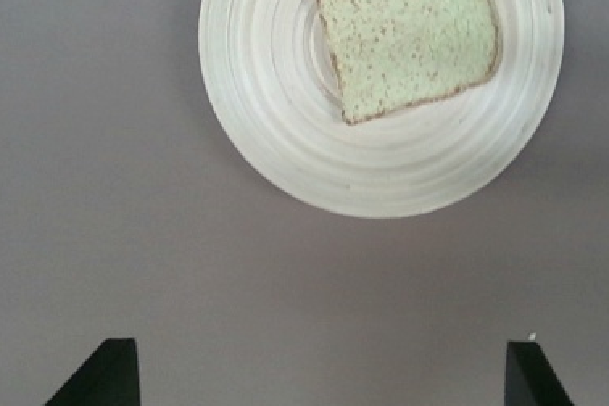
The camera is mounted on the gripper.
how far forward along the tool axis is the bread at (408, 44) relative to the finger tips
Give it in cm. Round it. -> 37cm
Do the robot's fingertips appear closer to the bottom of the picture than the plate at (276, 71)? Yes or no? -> yes
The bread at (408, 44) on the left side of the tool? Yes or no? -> no
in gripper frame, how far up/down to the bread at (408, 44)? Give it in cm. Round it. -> 11cm up
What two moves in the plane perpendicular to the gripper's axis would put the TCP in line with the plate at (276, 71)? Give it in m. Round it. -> 0.06m left and 0.09m up
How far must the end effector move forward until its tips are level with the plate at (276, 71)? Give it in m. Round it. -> 0.38m
